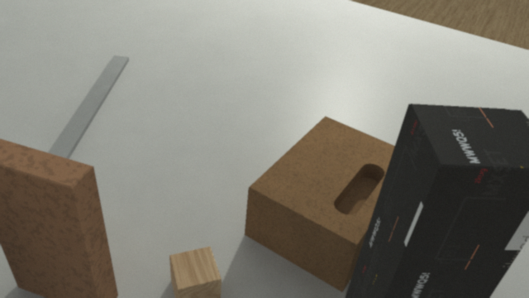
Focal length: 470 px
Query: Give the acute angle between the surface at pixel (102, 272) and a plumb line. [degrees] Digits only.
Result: 0
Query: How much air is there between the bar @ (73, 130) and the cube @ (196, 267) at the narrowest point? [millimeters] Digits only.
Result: 153
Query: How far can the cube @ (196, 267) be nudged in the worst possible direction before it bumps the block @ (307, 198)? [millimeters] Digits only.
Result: 46
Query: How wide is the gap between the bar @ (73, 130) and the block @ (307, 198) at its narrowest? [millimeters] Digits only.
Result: 178
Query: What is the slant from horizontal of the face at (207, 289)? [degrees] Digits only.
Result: 90
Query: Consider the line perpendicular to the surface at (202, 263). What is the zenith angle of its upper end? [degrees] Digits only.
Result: 0
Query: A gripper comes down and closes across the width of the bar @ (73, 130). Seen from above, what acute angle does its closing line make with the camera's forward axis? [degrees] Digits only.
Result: 86
